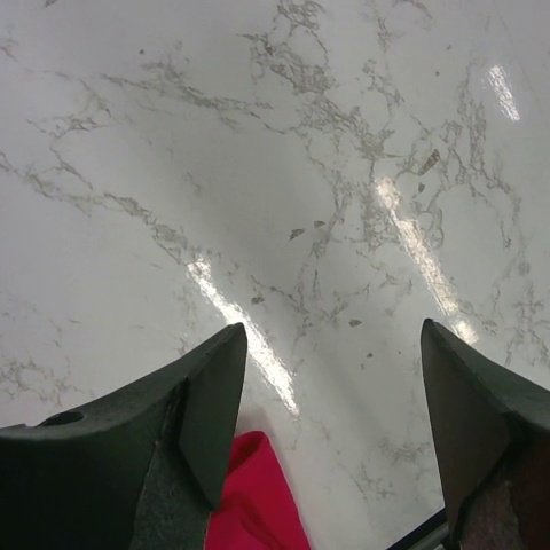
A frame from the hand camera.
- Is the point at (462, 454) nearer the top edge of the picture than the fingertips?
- No
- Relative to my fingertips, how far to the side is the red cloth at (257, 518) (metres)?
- Left: 0.060 metres
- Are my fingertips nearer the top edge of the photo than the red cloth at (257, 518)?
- Yes
